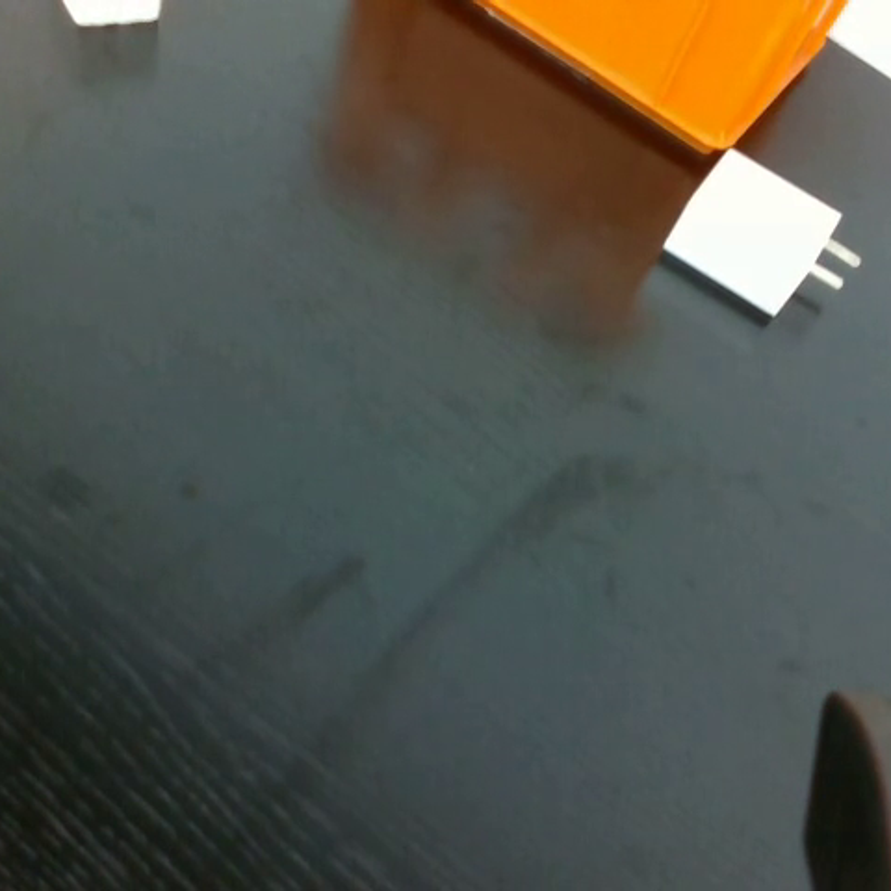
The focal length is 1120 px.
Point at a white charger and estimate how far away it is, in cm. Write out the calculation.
Position in the image: (750, 234)
Opposite edges: (734, 294), (802, 190)
Span in pixels = √((802 - 734)² + (294 - 190)²) = 124 px
Real span ≈ 4.8 cm
Distance from the camera = focal length × real span / span in pixels = 1120 × 4.8 / 124 = 43.4 cm
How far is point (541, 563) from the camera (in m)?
0.354
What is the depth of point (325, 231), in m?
0.410
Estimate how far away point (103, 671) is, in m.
0.296
